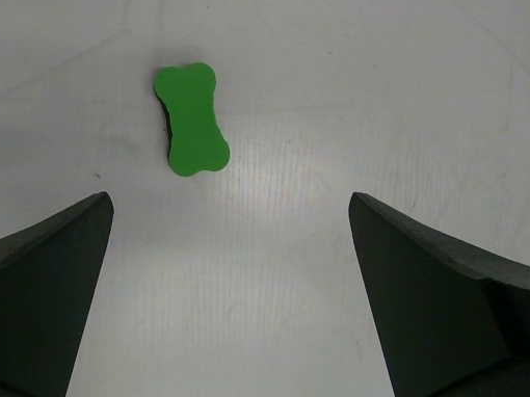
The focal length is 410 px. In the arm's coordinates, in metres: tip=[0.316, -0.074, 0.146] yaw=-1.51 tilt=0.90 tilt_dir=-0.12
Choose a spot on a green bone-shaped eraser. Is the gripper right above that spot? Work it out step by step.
Green bone-shaped eraser: at (184, 89)
Going straight down, the gripper lands at: (190, 178)
Gap right in the picture ≈ -0.005 m
Gap up in the picture ≈ 0.056 m
Picture right, in the arm's axes = (cos(yaw), sin(yaw)) = (cos(-1.51), sin(-1.51)) = (0.061, -0.998)
Picture up, in the arm's axes = (-sin(yaw), cos(yaw)) = (0.998, 0.061)
Move = gap right × picture right + gap up × picture up = -0.005 × (0.061, -0.998) + 0.056 × (0.998, 0.061) = (0.056, 0.008) m
Goal = tip + move = (0.316, -0.074) + (0.056, 0.008) = (0.372, -0.066) m
Distance to move = √(0.056² + 0.008²) = 0.057 m
Lined up (within 0.02 m)? 0.057 ≥ 0.02, so no
